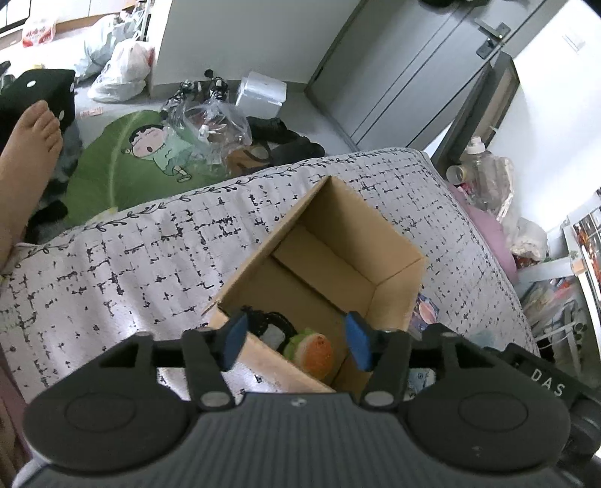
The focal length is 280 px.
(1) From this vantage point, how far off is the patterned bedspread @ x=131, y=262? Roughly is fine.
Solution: 0.25 m
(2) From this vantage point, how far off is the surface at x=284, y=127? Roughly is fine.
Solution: 1.14 m
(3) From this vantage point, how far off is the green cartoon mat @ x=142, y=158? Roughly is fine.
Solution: 0.82 m
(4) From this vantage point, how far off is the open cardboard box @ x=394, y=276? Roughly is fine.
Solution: 0.34 m
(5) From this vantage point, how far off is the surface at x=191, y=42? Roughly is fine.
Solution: 0.84 m
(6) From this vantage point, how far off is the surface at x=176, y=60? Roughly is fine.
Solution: 0.88 m
